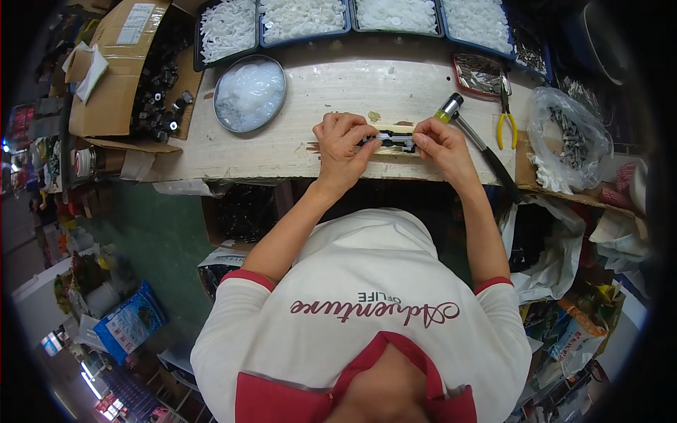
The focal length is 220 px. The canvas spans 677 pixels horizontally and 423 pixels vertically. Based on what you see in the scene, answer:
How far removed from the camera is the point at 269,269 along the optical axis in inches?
12.43

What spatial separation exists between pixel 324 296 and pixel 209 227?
2.911 feet

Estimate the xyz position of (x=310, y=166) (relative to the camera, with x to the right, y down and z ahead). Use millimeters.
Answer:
(-34, -62, 348)

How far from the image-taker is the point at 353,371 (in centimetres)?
13.8

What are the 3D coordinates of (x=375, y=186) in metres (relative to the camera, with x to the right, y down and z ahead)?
(0.115, -0.049, 0.562)

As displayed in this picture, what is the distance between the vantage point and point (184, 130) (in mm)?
363

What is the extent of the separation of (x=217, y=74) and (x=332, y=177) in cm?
32.8

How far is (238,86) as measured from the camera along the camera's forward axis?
0.31 metres

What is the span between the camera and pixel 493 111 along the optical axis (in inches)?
11.11

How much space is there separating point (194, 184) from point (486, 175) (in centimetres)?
56.0

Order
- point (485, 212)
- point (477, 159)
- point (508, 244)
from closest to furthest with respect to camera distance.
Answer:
point (485, 212)
point (477, 159)
point (508, 244)

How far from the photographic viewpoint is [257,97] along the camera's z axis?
1.015 ft

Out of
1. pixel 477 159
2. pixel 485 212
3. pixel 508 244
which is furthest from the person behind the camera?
pixel 508 244

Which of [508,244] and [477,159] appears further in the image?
[508,244]

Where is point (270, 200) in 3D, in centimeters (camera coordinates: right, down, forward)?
(-23.5, -1.6, 82.3)

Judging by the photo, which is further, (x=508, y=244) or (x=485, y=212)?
(x=508, y=244)

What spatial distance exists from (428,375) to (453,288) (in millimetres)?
130

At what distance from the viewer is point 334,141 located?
0.863 feet

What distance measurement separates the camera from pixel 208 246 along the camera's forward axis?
3.821 ft

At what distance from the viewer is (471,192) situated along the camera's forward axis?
9.28 inches

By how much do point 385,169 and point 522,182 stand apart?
0.918ft

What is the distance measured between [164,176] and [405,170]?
0.51m
